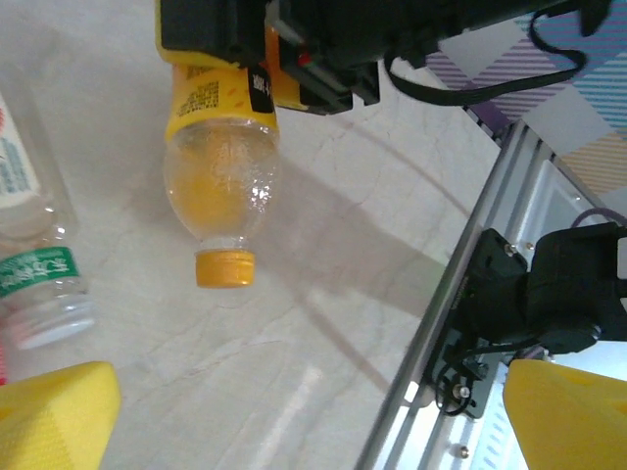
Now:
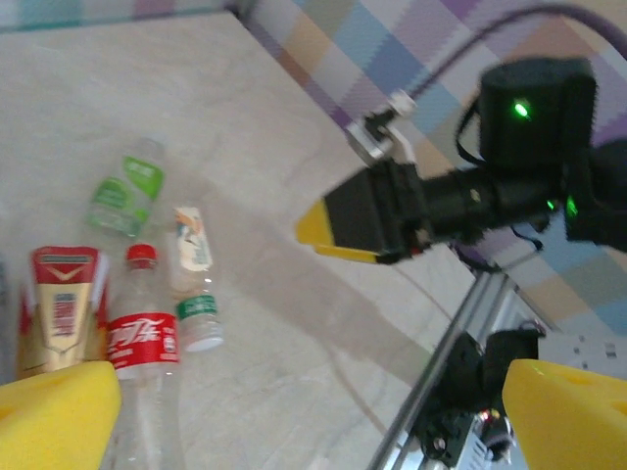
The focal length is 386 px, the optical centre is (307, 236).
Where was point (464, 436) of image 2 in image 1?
[493, 372]
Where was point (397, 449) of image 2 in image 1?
[404, 408]
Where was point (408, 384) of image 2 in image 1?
[415, 315]
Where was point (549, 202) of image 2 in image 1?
moved
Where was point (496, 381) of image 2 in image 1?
[553, 314]
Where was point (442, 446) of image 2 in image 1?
[464, 395]
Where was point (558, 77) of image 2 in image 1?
moved
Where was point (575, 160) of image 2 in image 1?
out of view
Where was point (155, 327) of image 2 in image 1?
out of view
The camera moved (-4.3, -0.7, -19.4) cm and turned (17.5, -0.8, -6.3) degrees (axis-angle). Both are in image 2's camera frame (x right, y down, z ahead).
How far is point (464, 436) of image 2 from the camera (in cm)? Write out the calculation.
Same point in image 1: (493, 372)
Lens distortion: small
With the camera's turn undone = (493, 372) rotated by (-17.5, 0.8, 6.3) degrees = (509, 554)
Disparity in y = 554 − 436 = 118 px
Pixels from centre = 554 − 236 = 318 px
Depth = (focal length × move down − pixels from centre × move ahead) / disparity = (386 × (-0.7) − 318 × (-19.4)) / 118 = (-270.2 − (-6169.2)) / 118 = 5899 / 118 = 50.0 cm
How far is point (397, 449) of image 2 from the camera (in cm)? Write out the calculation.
Same point in image 1: (404, 408)
Lens distortion: small
With the camera's turn undone = (404, 408) rotated by (-17.5, 0.8, 6.3) degrees = (401, 592)
Disparity in y = 592 − 449 = 143 px
Pixels from centre = 592 − 236 = 356 px
Depth = (focal length × move down − pixels from centre × move ahead) / disparity = (386 × (-0.7) − 356 × (-19.4)) / 143 = (-270.2 − (-6906.4)) / 143 = 6636.2 / 143 = 46.4 cm
